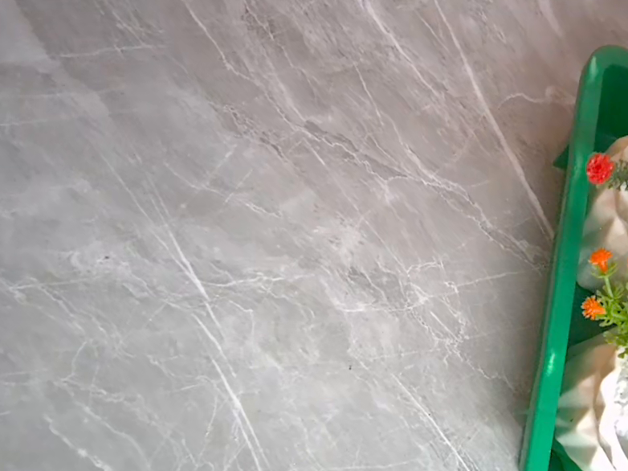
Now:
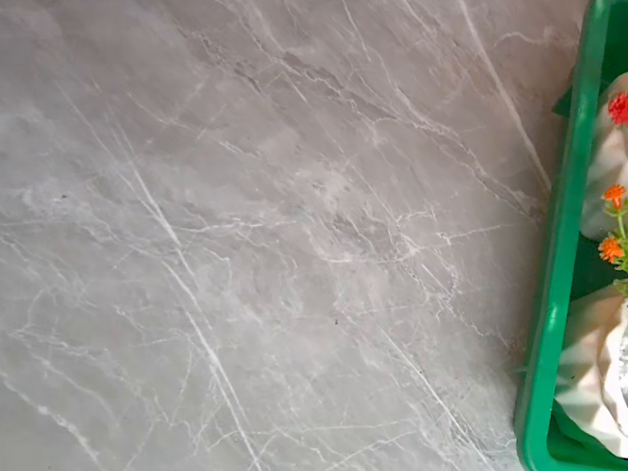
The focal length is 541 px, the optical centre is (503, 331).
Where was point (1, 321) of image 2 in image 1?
[48, 372]
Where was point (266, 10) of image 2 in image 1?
[289, 84]
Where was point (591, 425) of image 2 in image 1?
[590, 467]
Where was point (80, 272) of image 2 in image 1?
[119, 325]
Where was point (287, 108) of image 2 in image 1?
[307, 171]
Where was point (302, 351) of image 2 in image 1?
[318, 396]
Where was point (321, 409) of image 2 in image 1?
[335, 450]
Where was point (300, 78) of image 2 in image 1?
[319, 143]
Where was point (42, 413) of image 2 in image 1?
[82, 455]
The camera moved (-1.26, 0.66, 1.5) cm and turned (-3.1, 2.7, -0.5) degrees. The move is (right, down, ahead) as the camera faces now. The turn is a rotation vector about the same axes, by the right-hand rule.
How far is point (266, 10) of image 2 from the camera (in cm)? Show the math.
In image 1: (289, 84)
Lens distortion: small, but non-square pixels can throw off triangulation
Depth ≈ 29.1 cm
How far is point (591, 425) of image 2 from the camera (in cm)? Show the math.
In image 1: (590, 467)
Lens distortion: small, but non-square pixels can throw off triangulation
Depth ≈ 26.5 cm
